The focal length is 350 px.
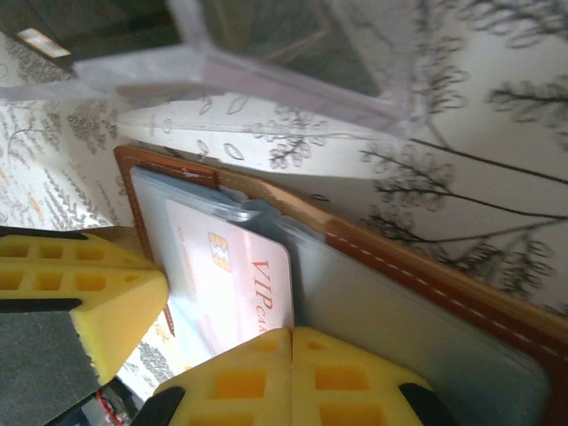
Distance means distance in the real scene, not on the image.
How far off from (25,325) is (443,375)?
11.1 centimetres

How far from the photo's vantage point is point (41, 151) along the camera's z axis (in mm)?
202

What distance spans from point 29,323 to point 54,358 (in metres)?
0.016

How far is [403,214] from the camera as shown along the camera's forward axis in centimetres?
7.3

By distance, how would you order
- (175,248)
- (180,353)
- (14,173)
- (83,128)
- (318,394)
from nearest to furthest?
(318,394) → (175,248) → (83,128) → (180,353) → (14,173)

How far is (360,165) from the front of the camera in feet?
0.244

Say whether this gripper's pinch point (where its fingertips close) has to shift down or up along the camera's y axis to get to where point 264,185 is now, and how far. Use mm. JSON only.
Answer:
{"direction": "up", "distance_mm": 43}

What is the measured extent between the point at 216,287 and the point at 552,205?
0.092 meters

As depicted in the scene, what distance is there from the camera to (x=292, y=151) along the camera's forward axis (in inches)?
3.31

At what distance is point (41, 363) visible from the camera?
106 millimetres

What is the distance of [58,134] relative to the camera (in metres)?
0.174

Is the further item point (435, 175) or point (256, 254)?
point (256, 254)

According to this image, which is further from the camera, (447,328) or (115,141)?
(115,141)

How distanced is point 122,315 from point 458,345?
106mm

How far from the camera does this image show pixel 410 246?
0.075 m

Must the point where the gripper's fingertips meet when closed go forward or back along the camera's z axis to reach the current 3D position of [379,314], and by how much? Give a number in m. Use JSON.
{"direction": "back", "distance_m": 0.018}

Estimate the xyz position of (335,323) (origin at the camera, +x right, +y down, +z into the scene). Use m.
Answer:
(0.012, 0.027, 0.085)

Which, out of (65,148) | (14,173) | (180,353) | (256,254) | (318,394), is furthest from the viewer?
(14,173)

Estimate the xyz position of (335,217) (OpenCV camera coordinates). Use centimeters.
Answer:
(1.1, 0.1, 7.9)

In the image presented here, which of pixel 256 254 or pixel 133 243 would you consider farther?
pixel 133 243

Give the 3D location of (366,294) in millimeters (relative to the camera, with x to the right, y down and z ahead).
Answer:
(17, 18, 76)

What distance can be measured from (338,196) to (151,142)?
76mm

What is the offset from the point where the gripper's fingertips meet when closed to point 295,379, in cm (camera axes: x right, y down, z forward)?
(0.1, -0.4, -2.8)

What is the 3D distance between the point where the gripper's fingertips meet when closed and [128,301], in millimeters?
64

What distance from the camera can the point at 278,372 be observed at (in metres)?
0.068

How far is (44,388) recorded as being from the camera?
10.9 centimetres

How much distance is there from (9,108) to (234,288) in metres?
0.200
